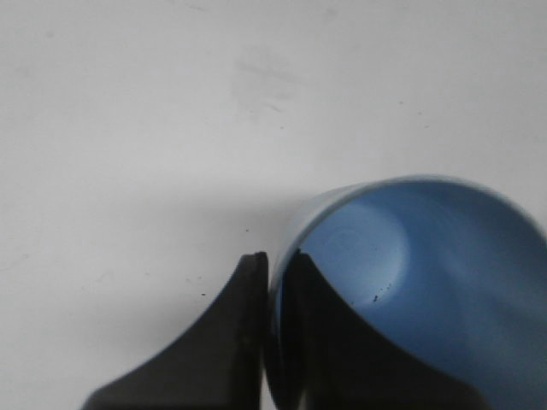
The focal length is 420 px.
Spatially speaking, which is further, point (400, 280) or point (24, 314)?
point (24, 314)

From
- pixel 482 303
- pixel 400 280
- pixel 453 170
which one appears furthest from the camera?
pixel 453 170

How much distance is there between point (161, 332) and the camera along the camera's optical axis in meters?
0.231

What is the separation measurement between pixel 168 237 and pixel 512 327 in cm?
16.9

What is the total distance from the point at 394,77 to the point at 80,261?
0.686 ft

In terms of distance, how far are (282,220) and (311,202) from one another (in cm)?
2.5

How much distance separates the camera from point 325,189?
248mm

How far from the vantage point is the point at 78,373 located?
0.224 metres

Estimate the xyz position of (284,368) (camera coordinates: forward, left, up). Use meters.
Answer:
(0.101, -0.002, -0.044)

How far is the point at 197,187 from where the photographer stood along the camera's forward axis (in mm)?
239

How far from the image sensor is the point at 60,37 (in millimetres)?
235

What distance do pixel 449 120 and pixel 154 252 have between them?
0.630 ft

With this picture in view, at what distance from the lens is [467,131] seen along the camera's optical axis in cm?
25.8

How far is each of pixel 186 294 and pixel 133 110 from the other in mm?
108

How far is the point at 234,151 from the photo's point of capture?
0.243 m

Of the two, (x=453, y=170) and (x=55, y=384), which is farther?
(x=453, y=170)

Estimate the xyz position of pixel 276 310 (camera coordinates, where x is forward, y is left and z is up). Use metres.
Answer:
(0.108, -0.001, -0.032)

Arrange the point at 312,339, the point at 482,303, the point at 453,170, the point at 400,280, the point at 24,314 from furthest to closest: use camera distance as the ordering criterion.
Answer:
the point at 453,170, the point at 24,314, the point at 400,280, the point at 482,303, the point at 312,339

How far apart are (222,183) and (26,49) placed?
13.0 centimetres

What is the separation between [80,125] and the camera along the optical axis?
23.4 cm

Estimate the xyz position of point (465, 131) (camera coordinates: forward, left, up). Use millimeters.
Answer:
(258, -117, 34)

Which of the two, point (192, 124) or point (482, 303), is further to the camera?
point (192, 124)

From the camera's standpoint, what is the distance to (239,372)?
6.5cm
